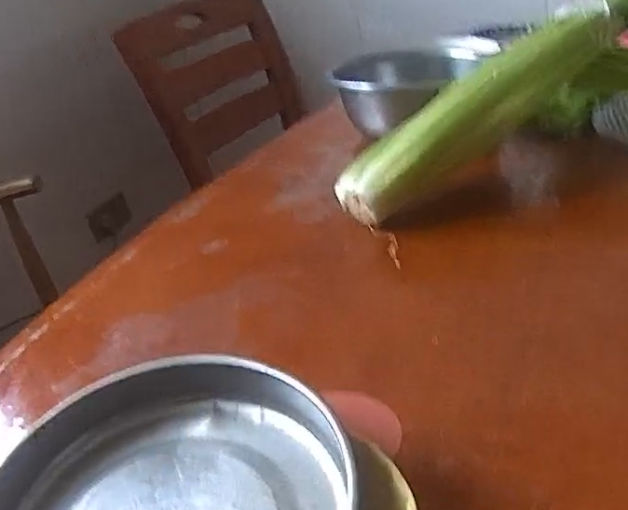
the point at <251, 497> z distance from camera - 161mm
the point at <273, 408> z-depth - 184mm
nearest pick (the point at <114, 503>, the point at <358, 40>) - The point at <114, 503>
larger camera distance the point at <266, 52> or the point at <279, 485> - The point at <266, 52>
